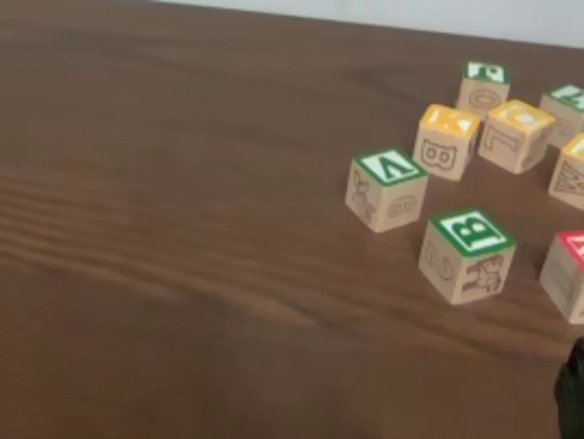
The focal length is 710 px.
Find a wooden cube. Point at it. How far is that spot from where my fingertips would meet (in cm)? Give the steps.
Where the fingertips would meet: at (200, 379), depth ≈ 9.5 cm
Wooden cube: at (470, 246), depth ≈ 32.0 cm
Forward = object depth − fingertip depth = 32.0 − 9.5 = 22.5 cm
Right of the fingertips ≈ 12.0 cm
Down from the fingertips ≈ 1.9 cm
Straight-line distance = √(forward² + right² + down²) = √(22.5² + 12.0² + 1.9²) = 25.6 cm
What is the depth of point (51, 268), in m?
0.35
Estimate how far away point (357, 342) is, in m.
0.31
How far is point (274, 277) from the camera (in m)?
0.34
